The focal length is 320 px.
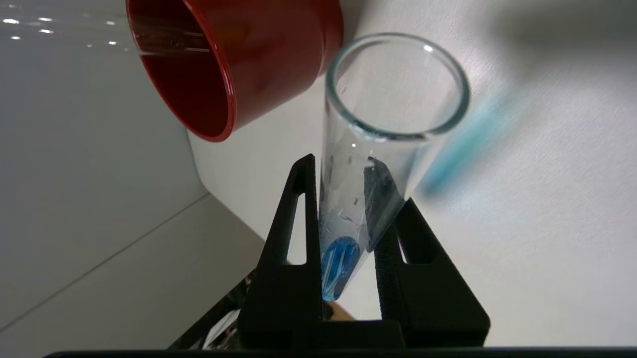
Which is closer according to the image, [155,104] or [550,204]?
[550,204]

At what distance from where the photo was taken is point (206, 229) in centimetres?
60.4

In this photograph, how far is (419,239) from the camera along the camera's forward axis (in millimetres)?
90

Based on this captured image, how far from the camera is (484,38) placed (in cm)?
14.3

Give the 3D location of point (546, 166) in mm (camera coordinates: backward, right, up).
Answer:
(-154, 111, 5)

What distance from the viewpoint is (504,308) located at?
0.217 meters

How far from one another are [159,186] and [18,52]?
22.9 cm

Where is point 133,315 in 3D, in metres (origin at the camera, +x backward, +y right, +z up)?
(-0.572, -0.328, -0.250)

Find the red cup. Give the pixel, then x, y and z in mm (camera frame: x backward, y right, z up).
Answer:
(233, 60), at (-133, -34, 48)

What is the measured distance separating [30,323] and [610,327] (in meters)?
0.585

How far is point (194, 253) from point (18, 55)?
43.4 centimetres

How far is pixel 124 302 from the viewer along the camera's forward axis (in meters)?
0.532

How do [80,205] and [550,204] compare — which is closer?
[550,204]

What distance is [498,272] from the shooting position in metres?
0.206

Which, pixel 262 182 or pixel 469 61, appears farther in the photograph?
pixel 262 182

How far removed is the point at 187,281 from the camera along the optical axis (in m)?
0.652

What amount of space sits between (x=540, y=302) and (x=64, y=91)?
41.8cm

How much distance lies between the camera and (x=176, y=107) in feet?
0.612
